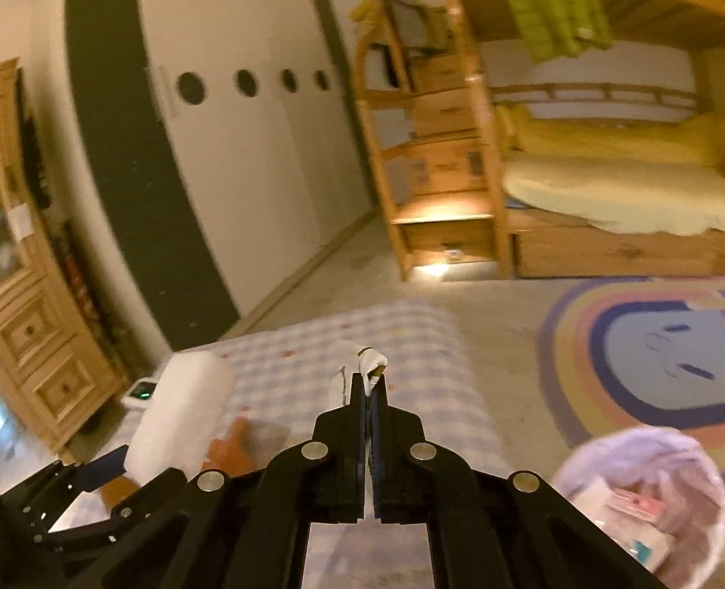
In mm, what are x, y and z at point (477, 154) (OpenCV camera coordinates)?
(524, -642, 1353)

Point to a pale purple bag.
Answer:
(647, 492)

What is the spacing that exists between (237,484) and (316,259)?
1.86 m

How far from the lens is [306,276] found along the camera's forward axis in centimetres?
181.7

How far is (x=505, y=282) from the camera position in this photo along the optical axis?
1.21 metres

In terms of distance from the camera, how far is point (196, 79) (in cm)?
107.7

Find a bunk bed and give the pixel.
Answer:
(631, 197)

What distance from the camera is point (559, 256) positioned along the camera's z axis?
1076 millimetres

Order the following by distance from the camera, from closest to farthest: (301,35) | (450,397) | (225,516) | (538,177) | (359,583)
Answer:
(225,516) → (359,583) → (450,397) → (538,177) → (301,35)

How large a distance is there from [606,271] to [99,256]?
1953 mm

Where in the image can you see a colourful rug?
(685, 358)

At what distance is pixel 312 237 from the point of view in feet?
6.16

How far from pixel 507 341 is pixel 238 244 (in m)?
1.15

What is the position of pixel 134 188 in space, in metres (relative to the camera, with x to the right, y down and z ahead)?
(-0.801, -0.380, 0.922)

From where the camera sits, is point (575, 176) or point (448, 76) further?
point (448, 76)

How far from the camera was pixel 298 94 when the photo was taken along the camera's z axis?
170.0cm

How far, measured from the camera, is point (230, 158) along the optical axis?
1313 millimetres

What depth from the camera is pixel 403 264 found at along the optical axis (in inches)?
56.66

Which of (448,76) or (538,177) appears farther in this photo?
(448,76)

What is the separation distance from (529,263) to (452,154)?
0.62m
